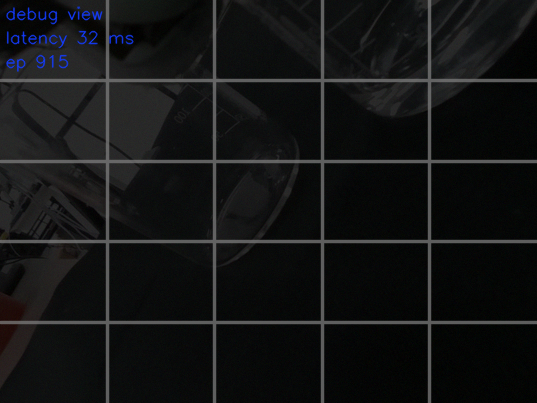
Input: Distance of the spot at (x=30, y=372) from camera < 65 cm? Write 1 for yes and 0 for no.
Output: 1
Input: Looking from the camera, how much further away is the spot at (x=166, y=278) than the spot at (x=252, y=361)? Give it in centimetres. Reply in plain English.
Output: Around 9.6 cm deeper.
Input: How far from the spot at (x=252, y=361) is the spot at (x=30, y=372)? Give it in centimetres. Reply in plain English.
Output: Close to 27.1 cm.
